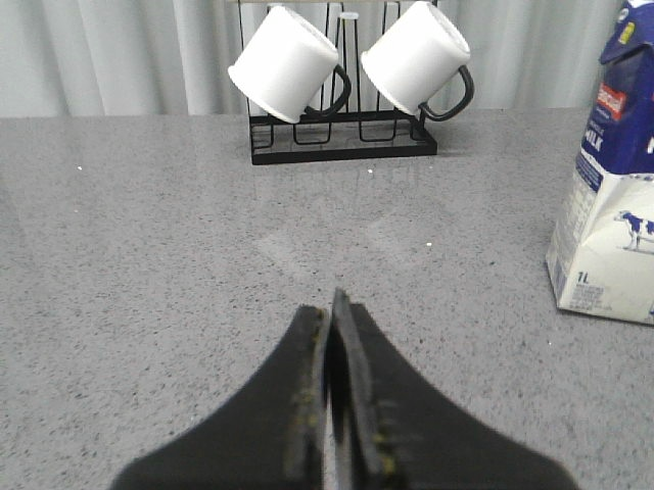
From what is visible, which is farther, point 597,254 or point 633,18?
point 597,254

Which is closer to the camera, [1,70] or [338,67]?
[338,67]

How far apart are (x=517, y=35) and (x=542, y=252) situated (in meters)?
0.41

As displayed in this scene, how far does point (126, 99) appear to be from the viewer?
713mm

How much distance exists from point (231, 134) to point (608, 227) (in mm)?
475

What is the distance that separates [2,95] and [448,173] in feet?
1.97

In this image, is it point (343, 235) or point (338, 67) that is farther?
point (338, 67)

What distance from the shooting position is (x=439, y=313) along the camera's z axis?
366 mm

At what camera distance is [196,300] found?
14.83 inches

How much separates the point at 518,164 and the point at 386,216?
8.05 inches

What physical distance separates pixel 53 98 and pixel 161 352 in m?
0.53

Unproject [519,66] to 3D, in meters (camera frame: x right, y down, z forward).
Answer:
(0.279, -0.230, 0.738)

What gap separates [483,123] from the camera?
70.8cm

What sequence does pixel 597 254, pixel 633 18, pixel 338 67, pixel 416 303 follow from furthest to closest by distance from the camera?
pixel 338 67, pixel 416 303, pixel 597 254, pixel 633 18

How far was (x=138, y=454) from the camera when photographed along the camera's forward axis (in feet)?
0.88

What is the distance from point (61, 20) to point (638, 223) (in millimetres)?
684

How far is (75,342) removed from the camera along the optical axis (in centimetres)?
33.9

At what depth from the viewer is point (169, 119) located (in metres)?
0.71

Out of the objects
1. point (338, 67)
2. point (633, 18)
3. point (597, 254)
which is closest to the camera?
point (633, 18)

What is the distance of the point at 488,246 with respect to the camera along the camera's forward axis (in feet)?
1.45

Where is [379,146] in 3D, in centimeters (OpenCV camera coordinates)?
(6.3, -9.5, 61.1)

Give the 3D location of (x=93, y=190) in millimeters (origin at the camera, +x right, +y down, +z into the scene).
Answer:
(-243, -36, 526)

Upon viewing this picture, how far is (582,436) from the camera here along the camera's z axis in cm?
28.1
